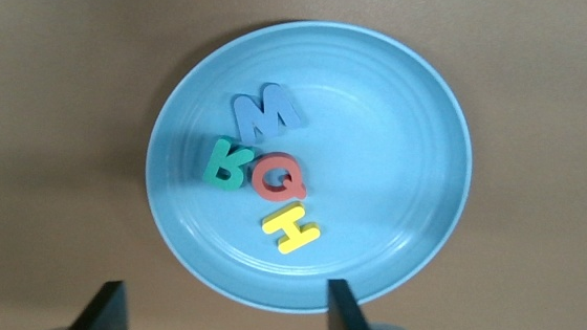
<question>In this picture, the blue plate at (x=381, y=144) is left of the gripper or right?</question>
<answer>Right</answer>
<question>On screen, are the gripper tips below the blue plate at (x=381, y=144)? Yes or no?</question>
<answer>Yes</answer>
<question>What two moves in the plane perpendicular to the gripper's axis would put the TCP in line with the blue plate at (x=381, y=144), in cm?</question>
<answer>Right 9.3 centimeters / up 4.8 centimeters</answer>
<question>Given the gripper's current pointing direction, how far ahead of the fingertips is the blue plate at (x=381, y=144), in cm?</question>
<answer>10.1 centimeters</answer>
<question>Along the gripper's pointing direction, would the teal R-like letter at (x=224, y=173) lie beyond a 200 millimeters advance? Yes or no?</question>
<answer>No</answer>
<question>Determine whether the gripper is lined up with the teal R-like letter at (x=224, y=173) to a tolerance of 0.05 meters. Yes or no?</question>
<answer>Yes</answer>
